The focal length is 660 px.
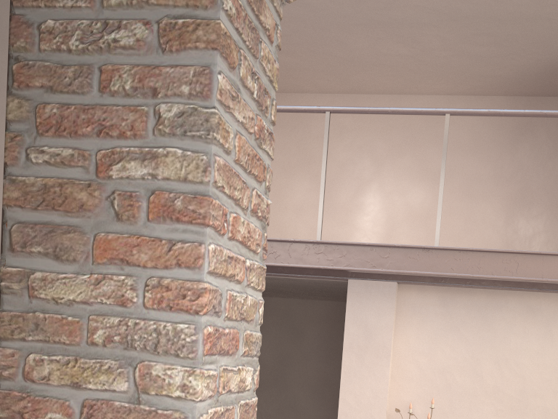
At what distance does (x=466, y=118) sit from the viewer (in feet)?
24.6

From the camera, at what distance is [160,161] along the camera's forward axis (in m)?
1.30

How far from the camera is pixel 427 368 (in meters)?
5.28

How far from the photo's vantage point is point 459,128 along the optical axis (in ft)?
24.6

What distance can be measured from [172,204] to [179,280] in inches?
5.5

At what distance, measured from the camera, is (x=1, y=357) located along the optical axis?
1307mm

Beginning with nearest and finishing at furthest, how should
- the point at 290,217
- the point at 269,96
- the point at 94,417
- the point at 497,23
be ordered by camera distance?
the point at 94,417, the point at 269,96, the point at 497,23, the point at 290,217

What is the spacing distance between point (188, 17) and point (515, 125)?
659 centimetres

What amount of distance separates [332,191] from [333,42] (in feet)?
5.31

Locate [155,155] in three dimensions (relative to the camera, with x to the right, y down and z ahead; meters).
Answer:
(-0.22, -0.09, 1.31)

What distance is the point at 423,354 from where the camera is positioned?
209 inches

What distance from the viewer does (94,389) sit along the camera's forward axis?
125 cm

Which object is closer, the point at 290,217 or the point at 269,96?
the point at 269,96

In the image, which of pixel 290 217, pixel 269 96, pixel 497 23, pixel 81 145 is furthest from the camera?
pixel 290 217

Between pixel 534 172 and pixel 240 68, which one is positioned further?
pixel 534 172

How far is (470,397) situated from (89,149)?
454cm

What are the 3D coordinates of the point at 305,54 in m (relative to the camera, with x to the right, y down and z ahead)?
(0.28, -1.44, 7.05)

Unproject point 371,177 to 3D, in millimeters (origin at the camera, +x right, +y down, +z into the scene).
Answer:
(1029, -348, 7618)

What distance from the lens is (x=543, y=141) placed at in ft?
23.7

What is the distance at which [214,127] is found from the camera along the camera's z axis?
51.0 inches

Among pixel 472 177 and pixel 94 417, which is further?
pixel 472 177

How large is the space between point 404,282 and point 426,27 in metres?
2.25

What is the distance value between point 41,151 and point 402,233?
6.31m
